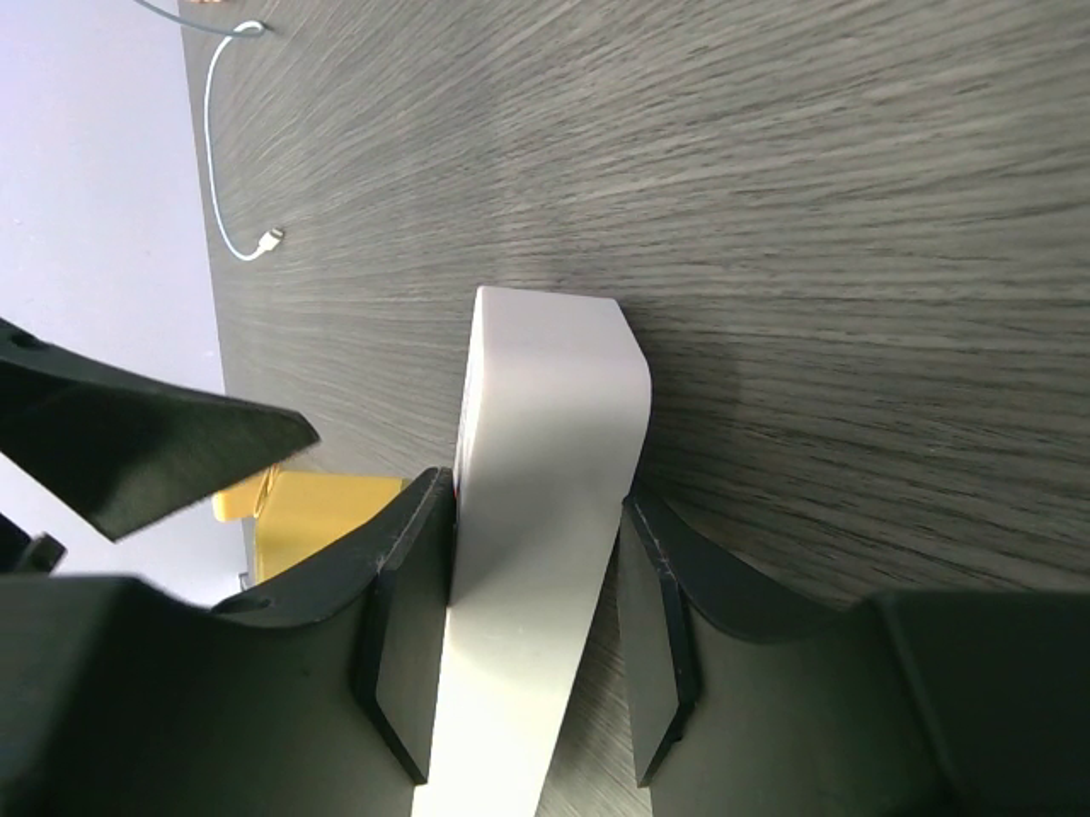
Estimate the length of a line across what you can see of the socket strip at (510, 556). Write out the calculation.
Real size ≈ 3.0 cm
Opposite edges: (455, 550), (606, 569)
Size in pixels = √((606 − 455)² + (569 − 550)²) = 152 px
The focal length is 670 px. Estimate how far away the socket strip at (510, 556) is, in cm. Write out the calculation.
Distance from the camera = focal length × real size ÷ size in pixels = 670 × 3.0 ÷ 152 = 13.2 cm
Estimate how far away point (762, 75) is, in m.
0.114
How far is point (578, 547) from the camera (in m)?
0.129
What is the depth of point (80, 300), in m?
0.682
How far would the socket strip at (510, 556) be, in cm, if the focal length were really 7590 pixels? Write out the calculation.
Distance from the camera = focal length × real size ÷ size in pixels = 7590 × 3.0 ÷ 152 = 149.8 cm
